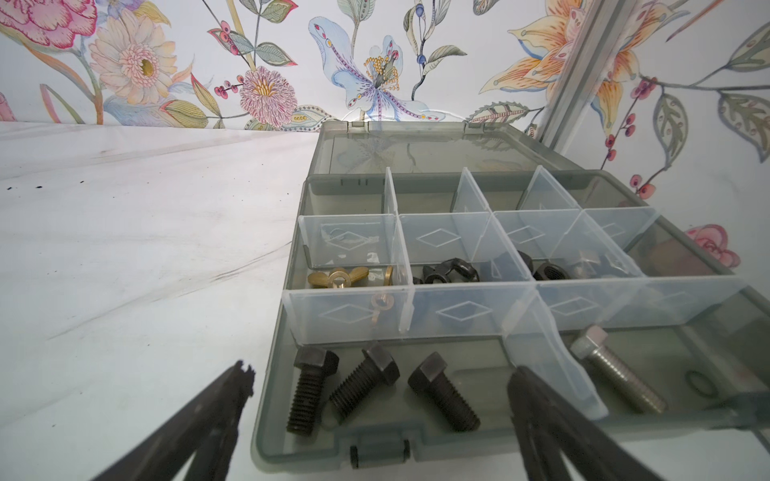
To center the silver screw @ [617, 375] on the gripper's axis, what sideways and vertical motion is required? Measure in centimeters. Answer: Move the gripper 14.9 centimeters right and 6.2 centimeters down.
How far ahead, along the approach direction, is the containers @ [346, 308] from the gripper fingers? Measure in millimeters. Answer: 57 millimeters along the approach axis.
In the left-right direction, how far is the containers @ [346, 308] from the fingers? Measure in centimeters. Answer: 1.5 centimeters left, roughly.
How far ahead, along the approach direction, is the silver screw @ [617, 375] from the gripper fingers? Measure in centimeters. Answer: Roughly 4.6 centimeters.
